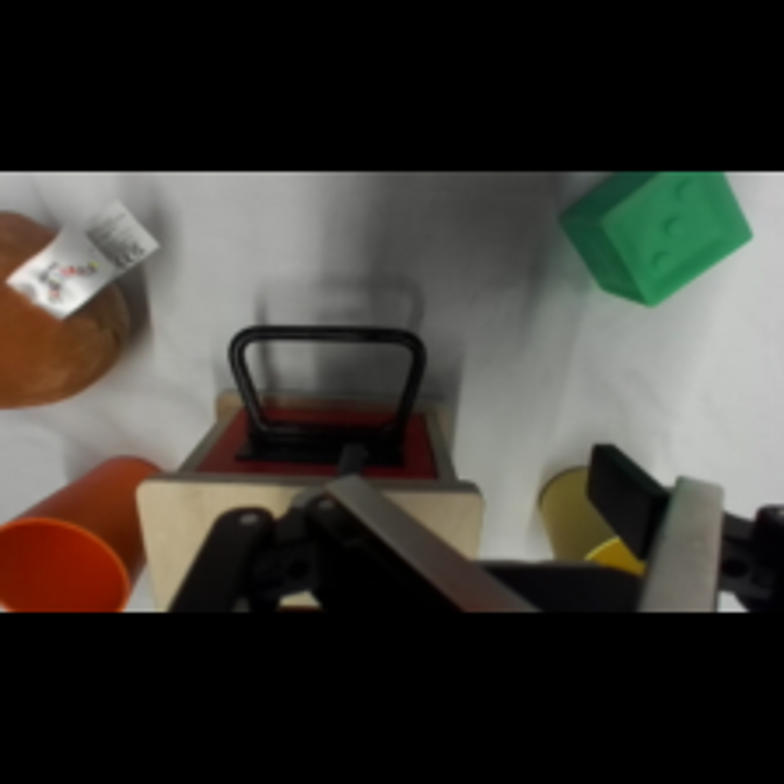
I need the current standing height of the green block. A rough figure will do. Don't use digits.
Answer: Five centimetres.
